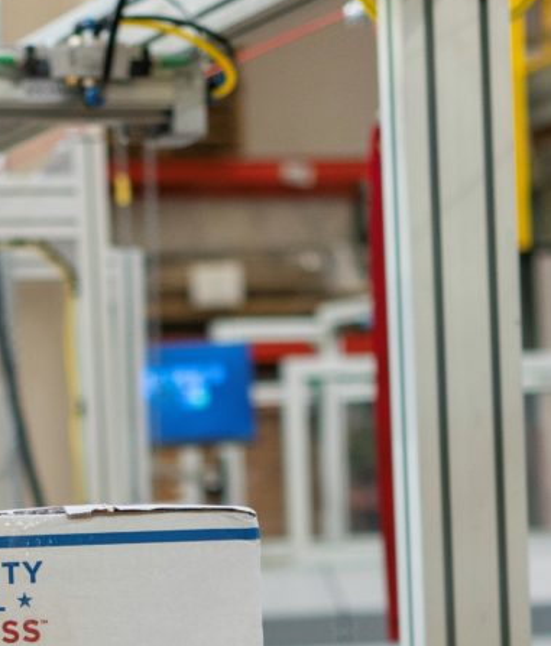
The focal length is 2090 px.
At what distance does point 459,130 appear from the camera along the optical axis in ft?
9.12

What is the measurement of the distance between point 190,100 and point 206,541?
1.87 meters

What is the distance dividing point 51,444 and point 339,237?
6.53 meters

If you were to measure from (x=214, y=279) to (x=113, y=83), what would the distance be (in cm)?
865

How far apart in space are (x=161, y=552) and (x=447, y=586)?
1046 mm

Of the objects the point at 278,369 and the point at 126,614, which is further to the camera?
the point at 278,369

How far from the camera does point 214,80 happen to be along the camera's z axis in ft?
11.8

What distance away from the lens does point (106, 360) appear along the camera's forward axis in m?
5.81

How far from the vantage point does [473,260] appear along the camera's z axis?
278cm

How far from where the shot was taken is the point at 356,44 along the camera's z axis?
3.47 meters

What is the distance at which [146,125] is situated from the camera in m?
3.67

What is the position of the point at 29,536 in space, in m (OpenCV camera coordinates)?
(-0.20, 0.18, 1.73)

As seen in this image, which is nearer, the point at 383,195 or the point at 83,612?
the point at 83,612

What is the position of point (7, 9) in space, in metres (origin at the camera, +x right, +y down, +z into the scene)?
(-0.55, -0.65, 4.34)

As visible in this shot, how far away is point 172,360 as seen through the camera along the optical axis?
7510 mm

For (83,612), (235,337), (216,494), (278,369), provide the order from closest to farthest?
(83,612)
(216,494)
(235,337)
(278,369)

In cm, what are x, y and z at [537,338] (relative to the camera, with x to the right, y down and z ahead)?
(159, 10, 1278)

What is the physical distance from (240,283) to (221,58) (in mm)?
8967

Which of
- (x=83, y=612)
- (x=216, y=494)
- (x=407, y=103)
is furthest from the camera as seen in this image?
(x=216, y=494)

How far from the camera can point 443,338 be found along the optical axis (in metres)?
2.76

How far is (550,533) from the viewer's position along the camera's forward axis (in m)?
7.72

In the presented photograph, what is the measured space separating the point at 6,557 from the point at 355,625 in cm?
551

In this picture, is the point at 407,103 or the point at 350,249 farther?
the point at 350,249
